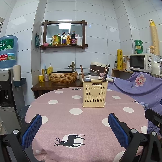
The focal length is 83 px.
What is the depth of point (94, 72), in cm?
107.8
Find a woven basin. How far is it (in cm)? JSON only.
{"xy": [63, 77], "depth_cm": 95.4}
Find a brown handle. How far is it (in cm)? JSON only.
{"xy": [82, 72], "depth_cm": 48.4}
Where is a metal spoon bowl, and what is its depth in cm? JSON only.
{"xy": [87, 79], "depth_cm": 45.9}
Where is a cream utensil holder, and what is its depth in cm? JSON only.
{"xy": [95, 93], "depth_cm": 44.9}
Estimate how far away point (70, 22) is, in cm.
107.5
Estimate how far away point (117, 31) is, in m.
1.210
